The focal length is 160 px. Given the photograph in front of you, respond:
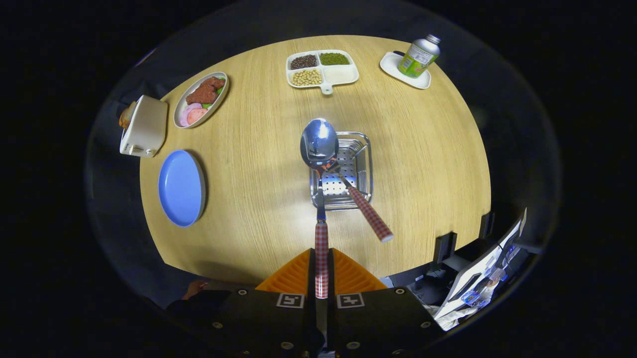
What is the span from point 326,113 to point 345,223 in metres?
0.241

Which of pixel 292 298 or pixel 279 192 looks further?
pixel 279 192

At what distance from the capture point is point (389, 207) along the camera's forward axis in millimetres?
282

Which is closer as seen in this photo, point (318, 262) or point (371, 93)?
point (318, 262)

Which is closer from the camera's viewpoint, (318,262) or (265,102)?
(318,262)

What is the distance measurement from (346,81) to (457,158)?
12.50 inches

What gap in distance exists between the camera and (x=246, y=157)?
11.64 inches

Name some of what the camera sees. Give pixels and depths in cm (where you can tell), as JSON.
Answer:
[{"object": "blue plate", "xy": [181, 188], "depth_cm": 30.0}, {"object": "spoon", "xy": [320, 199]}, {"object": "wire holder", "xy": [362, 164]}, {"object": "table", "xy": [248, 199], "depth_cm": 29.6}, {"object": "fork", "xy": [366, 212]}]

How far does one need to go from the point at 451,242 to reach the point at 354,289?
346mm

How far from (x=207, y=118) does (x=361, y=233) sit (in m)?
0.462

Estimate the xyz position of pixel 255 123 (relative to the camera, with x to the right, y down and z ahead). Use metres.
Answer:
(-0.139, -0.147, 0.294)

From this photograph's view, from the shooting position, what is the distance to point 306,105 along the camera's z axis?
28.8 centimetres

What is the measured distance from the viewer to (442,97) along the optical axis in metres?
0.275

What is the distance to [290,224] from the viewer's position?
292 mm

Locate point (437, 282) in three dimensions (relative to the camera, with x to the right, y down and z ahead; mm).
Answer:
(513, 496, 460)

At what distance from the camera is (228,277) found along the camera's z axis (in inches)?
11.87

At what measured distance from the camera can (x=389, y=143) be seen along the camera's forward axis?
0.924 feet

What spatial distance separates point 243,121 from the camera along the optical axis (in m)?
0.296
